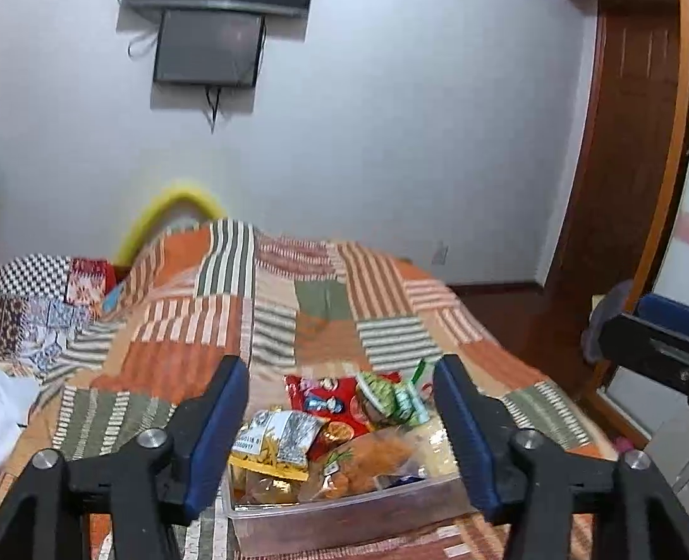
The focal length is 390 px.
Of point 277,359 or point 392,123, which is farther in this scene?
point 392,123

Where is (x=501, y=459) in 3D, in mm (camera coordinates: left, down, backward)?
(-36, 42, -78)

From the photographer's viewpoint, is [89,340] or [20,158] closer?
[89,340]

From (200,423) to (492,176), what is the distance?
2.026 meters

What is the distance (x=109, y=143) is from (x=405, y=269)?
1212mm

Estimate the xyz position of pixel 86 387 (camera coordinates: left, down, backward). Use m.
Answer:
(0.285, 0.123, -0.351)

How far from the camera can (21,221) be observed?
46.84 inches

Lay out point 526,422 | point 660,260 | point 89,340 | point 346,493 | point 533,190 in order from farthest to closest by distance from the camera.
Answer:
point 533,190 > point 660,260 > point 89,340 > point 526,422 > point 346,493

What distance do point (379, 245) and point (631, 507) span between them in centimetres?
178.7

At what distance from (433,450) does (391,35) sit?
5.283ft

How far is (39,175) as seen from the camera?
1155 millimetres

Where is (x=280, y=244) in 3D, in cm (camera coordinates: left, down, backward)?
(13.6, -7.4, -81.8)

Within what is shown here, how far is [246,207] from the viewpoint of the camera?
5.031 feet

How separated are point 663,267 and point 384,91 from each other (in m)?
1.299

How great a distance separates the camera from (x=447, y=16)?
141.4 cm

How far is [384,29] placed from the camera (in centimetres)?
137.0

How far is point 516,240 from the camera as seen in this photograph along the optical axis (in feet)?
6.927

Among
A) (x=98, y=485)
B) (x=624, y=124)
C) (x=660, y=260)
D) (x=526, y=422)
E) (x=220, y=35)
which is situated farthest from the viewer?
(x=624, y=124)

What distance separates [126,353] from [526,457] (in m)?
0.547

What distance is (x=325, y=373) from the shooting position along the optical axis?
22.26 inches

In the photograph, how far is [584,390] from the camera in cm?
129.4

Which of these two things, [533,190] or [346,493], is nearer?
[346,493]

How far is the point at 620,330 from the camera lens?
4.46 inches
